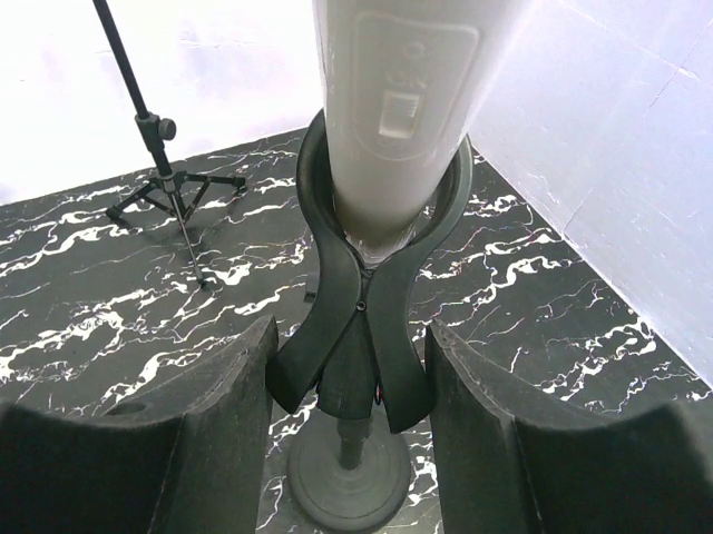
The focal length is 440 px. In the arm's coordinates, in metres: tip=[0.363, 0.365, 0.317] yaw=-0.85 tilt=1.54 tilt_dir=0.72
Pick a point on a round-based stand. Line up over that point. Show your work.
Round-based stand: at (348, 500)
Where the gripper would land: (352, 329)
Offset right in the picture ≈ 0.008 m
Offset up in the picture ≈ 0.005 m (measured parallel to the ground, though from here the point appears below the landing spot)
Picture right, in the arm's axes = (cos(yaw), sin(yaw)) = (cos(-0.85), sin(-0.85)) = (0.660, -0.751)
Picture up, in the arm's axes = (-sin(yaw), cos(yaw)) = (0.751, 0.660)
Move = offset right × picture right + offset up × picture up = 0.008 × (0.660, -0.751) + 0.005 × (0.751, 0.660) = (0.009, -0.003) m
Goal = tip + move = (0.363, 0.365) + (0.009, -0.003) = (0.372, 0.362) m
Length of the move = √(0.009² + (-0.003)²) = 0.009 m
Lined up before the move (within 0.02 m)? 0.009 < 0.02, so yes
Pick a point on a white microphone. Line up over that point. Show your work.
White microphone: at (409, 66)
Where the gripper would land: (352, 329)
Offset right in the picture ≈ 0.006 m
Offset up in the picture ≈ -0.007 m (measured parallel to the ground, though from here the point appears above the landing spot)
Picture right, in the arm's axes = (cos(yaw), sin(yaw)) = (cos(-0.85), sin(-0.85)) = (0.660, -0.751)
Picture up, in the arm's axes = (-sin(yaw), cos(yaw)) = (0.751, 0.660)
Move = offset right × picture right + offset up × picture up = 0.006 × (0.660, -0.751) + (-0.007) × (0.751, 0.660) = (-0.001, -0.009) m
Goal = tip + move = (0.363, 0.365) + (-0.001, -0.009) = (0.362, 0.356) m
Length of the move = √((-0.001)² + (-0.009)²) = 0.009 m
Lined up before the move (within 0.02 m)? 0.009 < 0.02, so yes
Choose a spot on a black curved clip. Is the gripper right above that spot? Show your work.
Black curved clip: at (352, 349)
Where the gripper would land: (352, 329)
Offset right in the picture ≈ 0.000 m
Offset up in the picture ≈ -0.016 m
Picture right, in the arm's axes = (cos(yaw), sin(yaw)) = (cos(-0.85), sin(-0.85)) = (0.660, -0.751)
Picture up, in the arm's axes = (-sin(yaw), cos(yaw)) = (0.751, 0.660)
Move = offset right × picture right + offset up × picture up = 0.000 × (0.660, -0.751) + (-0.016) × (0.751, 0.660) = (-0.012, -0.011) m
Goal = tip + move = (0.363, 0.365) + (-0.012, -0.011) = (0.351, 0.354) m
Length of the move = √((-0.012)² + (-0.011)²) = 0.016 m
Lined up (within 0.02 m)? 0.016 < 0.02, so yes
